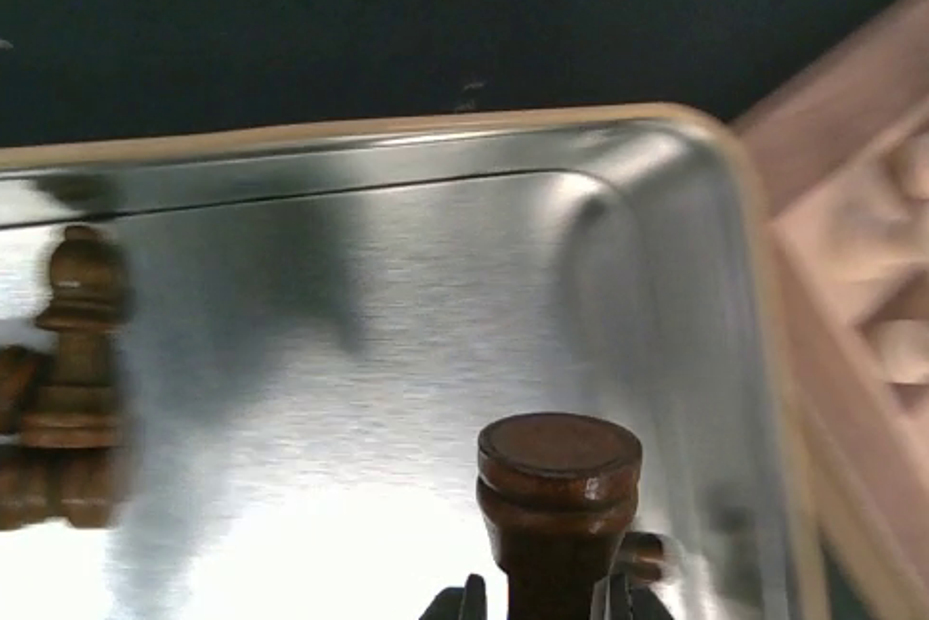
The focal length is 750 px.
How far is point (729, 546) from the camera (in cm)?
17.5
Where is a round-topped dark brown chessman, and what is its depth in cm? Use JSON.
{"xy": [71, 414], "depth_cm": 14.1}
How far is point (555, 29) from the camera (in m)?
0.186
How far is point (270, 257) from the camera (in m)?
0.164
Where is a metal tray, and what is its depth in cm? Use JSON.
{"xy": [356, 299], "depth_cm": 17.0}
